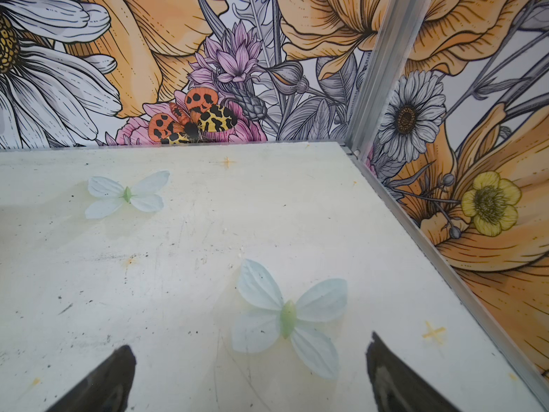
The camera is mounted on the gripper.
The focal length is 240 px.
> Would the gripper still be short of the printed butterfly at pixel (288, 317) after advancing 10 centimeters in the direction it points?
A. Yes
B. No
B
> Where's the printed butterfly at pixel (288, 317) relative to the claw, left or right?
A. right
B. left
A
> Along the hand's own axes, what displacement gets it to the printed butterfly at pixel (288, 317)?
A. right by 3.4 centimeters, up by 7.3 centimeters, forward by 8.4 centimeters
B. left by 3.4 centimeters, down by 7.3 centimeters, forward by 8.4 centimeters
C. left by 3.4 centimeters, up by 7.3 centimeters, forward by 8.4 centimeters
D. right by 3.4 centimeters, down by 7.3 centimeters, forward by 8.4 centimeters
D
